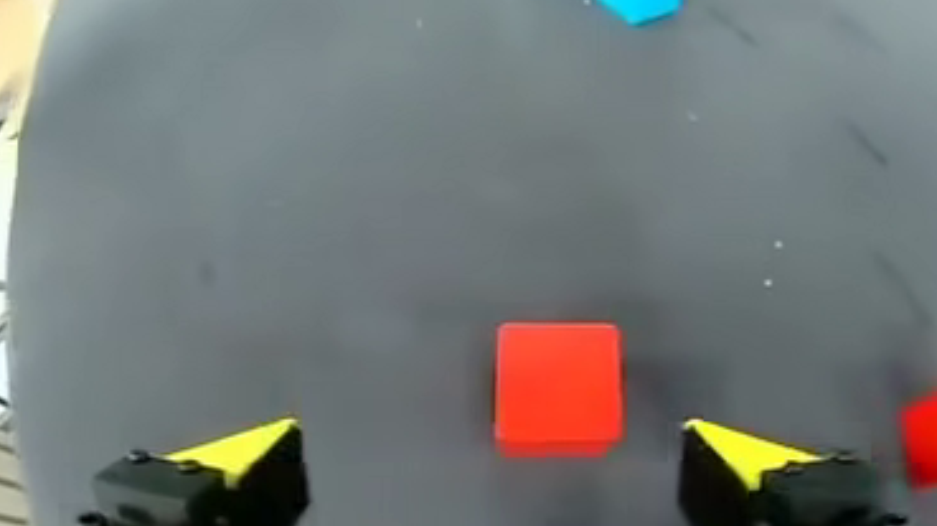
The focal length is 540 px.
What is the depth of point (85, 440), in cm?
14.2
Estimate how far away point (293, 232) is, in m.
0.184
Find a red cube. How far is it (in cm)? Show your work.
Pixel: (559, 387)
Edge pixels: (496, 390), (620, 390)
Apparent span = 620 - 496 = 124 px
Actual span: about 3.0 cm
Depth = focal length * actual span / apparent span = 540 * 3.0 / 124 = 13.1 cm
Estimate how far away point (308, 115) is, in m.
0.212
